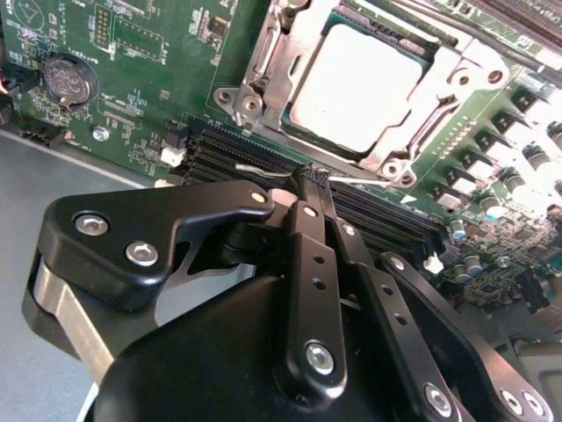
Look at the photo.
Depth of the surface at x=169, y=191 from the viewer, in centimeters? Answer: The camera sees the surface at x=169, y=191 at a depth of 9.6 cm.
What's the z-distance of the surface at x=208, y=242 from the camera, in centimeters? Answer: The surface at x=208, y=242 has a depth from the camera of 10.9 cm.
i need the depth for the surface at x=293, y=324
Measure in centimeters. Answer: From the viewpoint of this photo, the surface at x=293, y=324 is 6.8 cm away.
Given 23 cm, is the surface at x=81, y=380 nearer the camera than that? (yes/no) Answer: yes
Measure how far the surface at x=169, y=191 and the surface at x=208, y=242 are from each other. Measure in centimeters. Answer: The real-world distance between the surface at x=169, y=191 and the surface at x=208, y=242 is approximately 2.2 cm.
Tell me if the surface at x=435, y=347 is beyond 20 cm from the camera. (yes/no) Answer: no
